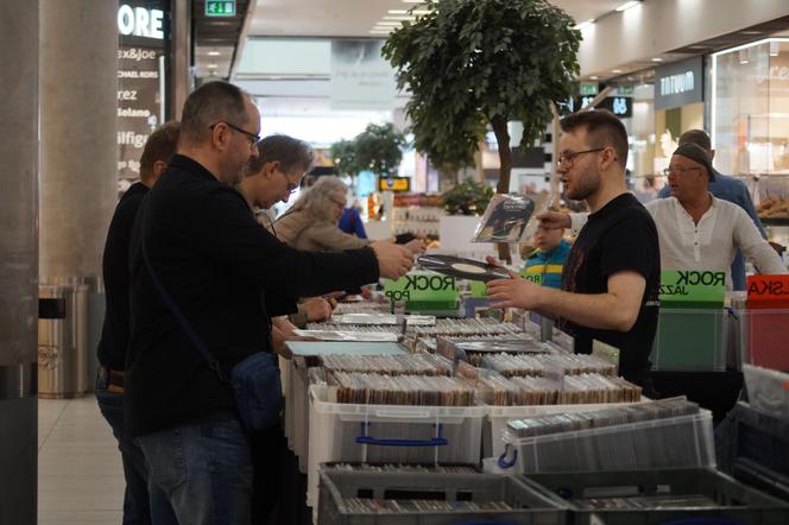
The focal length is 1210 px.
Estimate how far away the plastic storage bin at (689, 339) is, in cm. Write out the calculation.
Edge pixels: (654, 339), (727, 339)
True span ≈ 27.8 cm
Apparent span = 727 - 654 = 73 px
Depth = focal length * true span / apparent span = 1210 * 27.8 / 73 = 460.8 cm
